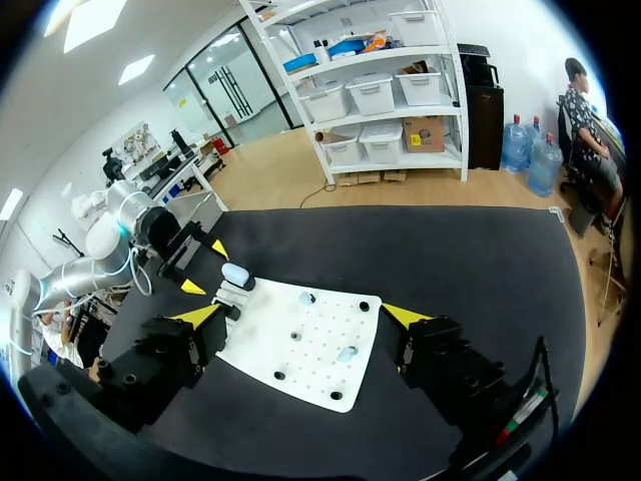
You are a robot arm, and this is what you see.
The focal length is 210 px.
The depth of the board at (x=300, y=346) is 0.254 m.
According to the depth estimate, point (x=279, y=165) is 2.521 m from the camera.
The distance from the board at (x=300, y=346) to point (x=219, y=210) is 0.477 m.
